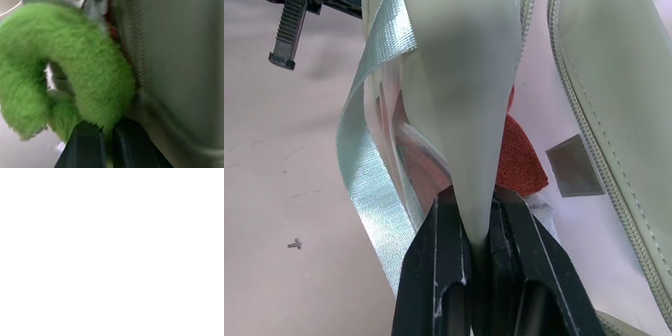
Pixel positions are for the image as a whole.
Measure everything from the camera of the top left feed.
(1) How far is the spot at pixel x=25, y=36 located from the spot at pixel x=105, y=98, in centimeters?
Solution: 3.3 centimeters
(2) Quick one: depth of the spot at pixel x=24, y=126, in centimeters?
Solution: 9.6 centimeters
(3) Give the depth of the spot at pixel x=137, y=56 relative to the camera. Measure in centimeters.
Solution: 8.4 centimeters
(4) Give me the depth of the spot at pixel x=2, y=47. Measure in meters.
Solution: 0.088 meters
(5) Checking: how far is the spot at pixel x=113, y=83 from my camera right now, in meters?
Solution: 0.081 meters
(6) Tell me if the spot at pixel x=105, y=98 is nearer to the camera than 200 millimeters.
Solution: yes
